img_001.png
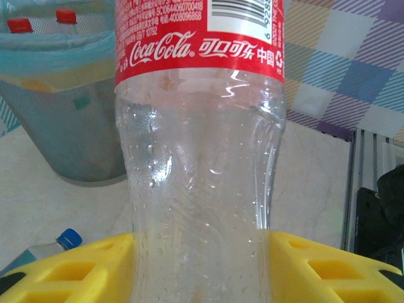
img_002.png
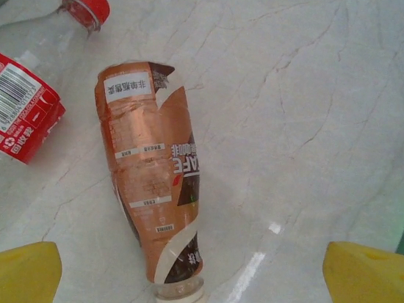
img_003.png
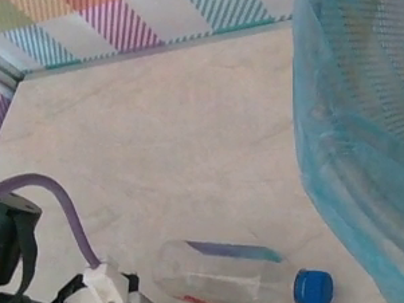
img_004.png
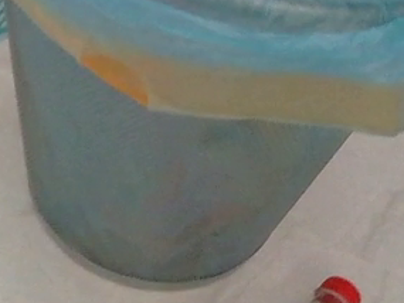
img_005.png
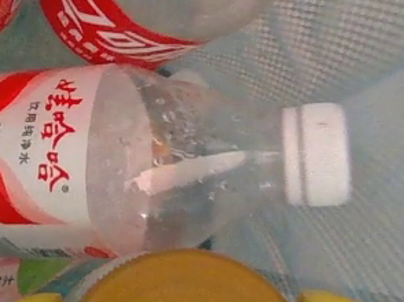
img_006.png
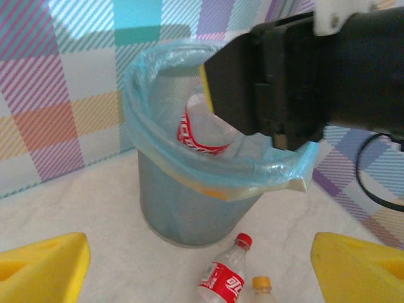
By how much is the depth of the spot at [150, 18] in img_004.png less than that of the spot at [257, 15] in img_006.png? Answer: 39.3 cm
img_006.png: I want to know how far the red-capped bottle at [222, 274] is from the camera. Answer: approx. 39.1 cm
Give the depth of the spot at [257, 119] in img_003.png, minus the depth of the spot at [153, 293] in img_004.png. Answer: 16.4 cm
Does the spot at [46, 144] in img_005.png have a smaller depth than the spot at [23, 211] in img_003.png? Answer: yep
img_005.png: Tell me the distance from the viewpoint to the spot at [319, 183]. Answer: approx. 16.8 cm
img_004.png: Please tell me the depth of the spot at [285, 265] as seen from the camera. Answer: approx. 45.6 cm
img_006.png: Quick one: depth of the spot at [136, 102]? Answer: approx. 28.4 cm
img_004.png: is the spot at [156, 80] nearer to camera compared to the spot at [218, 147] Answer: yep
